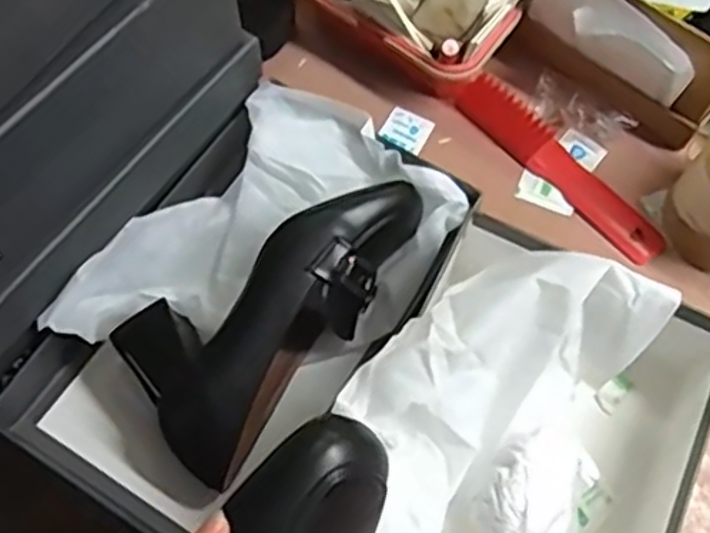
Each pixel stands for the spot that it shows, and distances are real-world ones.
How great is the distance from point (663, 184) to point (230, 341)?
1.127ft

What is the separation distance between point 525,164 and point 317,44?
0.197 m

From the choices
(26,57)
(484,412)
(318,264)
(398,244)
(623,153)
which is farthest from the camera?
(623,153)

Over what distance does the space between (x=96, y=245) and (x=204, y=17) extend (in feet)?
0.514

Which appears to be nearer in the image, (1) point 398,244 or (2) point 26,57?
(2) point 26,57

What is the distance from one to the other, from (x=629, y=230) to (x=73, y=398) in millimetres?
404

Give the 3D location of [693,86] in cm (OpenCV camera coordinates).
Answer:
(23.6, -12.6, 55.8)

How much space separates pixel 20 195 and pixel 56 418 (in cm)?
16.4

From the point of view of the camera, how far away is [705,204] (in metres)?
0.536

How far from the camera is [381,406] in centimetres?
42.0

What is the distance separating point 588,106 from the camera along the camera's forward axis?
0.615 m

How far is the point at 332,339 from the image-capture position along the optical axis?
554 mm

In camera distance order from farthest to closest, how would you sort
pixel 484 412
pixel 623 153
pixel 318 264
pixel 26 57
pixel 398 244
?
pixel 623 153 → pixel 398 244 → pixel 318 264 → pixel 484 412 → pixel 26 57

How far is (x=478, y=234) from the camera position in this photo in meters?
0.519

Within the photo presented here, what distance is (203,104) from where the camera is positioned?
54.2 centimetres

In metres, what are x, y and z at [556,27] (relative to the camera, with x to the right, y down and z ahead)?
(0.152, -0.180, 0.605)

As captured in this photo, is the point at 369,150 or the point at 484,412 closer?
the point at 484,412

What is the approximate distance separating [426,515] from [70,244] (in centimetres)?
26.3

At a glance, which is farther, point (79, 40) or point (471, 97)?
point (471, 97)

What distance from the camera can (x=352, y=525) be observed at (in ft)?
1.131

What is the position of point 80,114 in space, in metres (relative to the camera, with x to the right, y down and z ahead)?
(-0.150, -0.083, 0.447)

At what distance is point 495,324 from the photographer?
42.0 cm

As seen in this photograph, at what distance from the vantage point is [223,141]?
23.14 inches
